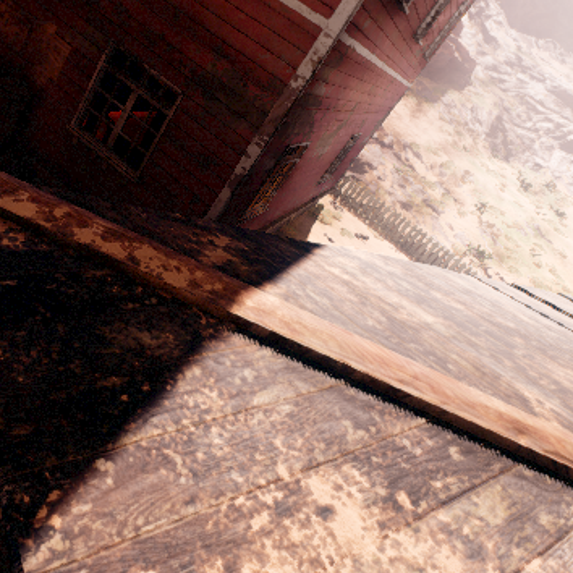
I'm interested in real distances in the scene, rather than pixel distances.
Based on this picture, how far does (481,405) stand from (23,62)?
814 cm

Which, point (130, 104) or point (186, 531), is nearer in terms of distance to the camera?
point (186, 531)

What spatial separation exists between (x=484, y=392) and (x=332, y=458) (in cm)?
105

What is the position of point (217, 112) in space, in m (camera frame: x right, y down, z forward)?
(-0.94, -2.36, 6.77)

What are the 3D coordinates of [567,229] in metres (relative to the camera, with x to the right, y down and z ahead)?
(14.97, -3.32, 31.20)

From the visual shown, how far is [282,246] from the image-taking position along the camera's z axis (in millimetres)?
3260

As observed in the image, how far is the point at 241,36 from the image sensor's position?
640cm

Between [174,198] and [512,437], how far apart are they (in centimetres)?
607

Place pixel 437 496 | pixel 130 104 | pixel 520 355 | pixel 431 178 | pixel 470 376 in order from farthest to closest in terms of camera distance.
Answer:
pixel 431 178
pixel 130 104
pixel 520 355
pixel 470 376
pixel 437 496

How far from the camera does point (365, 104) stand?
11847mm

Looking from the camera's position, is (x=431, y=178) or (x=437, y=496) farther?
(x=431, y=178)

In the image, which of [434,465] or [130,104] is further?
[130,104]

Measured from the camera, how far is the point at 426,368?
2237 mm

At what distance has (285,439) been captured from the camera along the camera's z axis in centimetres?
166

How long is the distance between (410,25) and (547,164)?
30.7m

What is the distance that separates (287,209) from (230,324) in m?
11.0

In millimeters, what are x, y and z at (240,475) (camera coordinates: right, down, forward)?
(-141, 523, 1498)

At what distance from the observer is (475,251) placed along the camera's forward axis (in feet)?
78.8

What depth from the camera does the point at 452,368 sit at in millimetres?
2571

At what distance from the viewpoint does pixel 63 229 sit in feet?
6.03

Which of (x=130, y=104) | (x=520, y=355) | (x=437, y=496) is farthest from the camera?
(x=130, y=104)

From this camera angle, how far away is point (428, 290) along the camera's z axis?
13.1 feet

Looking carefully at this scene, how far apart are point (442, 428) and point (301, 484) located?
0.69m
